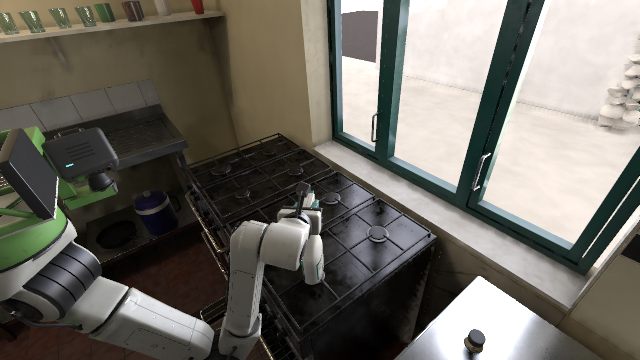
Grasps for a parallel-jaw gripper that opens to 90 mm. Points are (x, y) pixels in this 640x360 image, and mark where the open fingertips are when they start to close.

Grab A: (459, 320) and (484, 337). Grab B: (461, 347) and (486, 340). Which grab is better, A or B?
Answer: B

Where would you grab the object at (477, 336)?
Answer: [[461, 334], [487, 352]]

